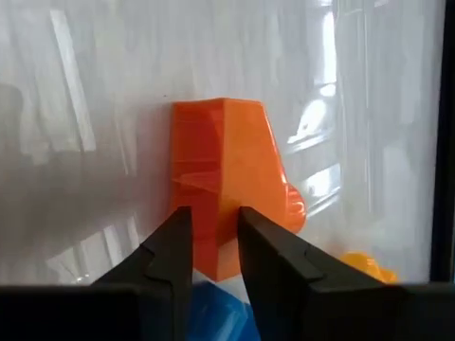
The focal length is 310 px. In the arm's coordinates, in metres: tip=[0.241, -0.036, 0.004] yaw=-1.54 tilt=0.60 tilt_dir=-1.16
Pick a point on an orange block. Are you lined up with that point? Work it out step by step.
Orange block: at (227, 161)
Spot straight below the gripper: (214, 222)
Offset right in the image ≈ 0.004 m
Offset up in the image ≈ 0.022 m
Image right, in the arm's axes = (cos(yaw), sin(yaw)) = (cos(-1.54), sin(-1.54)) = (0.031, -1.000)
Image up, in the arm's axes = (-sin(yaw), cos(yaw)) = (1.000, 0.031)
Move = offset right · image right + offset up · image up = 0.004 · (0.031, -1.000) + 0.022 · (1.000, 0.031) = (0.022, -0.003) m
Goal = tip + move = (0.241, -0.036) + (0.022, -0.003) = (0.263, -0.039) m
Distance to move = √(0.022² + (-0.003)²) = 0.022 m
Lined up (within 0.02 m)? 0.022 ≥ 0.02, so no
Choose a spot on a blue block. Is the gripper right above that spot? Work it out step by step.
Blue block: at (213, 303)
Spot straight below the gripper: (214, 222)
Offset right in the image ≈ 0.004 m
Offset up in the image ≈ -0.035 m
Image right, in the arm's axes = (cos(yaw), sin(yaw)) = (cos(-1.54), sin(-1.54)) = (0.031, -1.000)
Image up, in the arm's axes = (-sin(yaw), cos(yaw)) = (1.000, 0.031)
Move = offset right · image right + offset up · image up = 0.004 · (0.031, -1.000) + (-0.035) · (1.000, 0.031) = (-0.035, -0.005) m
Goal = tip + move = (0.241, -0.036) + (-0.035, -0.005) = (0.206, -0.041) m
Distance to move = √((-0.035)² + (-0.005)²) = 0.035 m
Lined up (within 0.02 m)? 0.035 ≥ 0.02, so no
